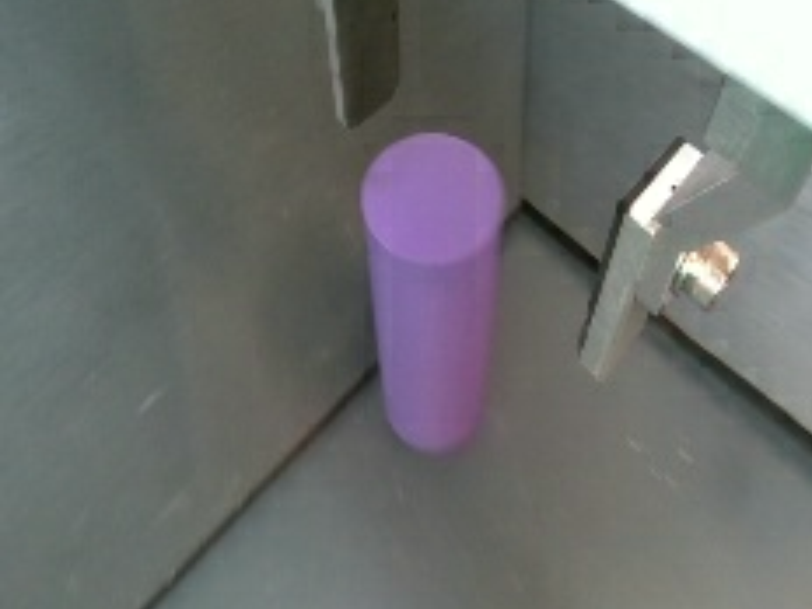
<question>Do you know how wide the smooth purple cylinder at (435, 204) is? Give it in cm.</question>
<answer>4.5 cm.</answer>
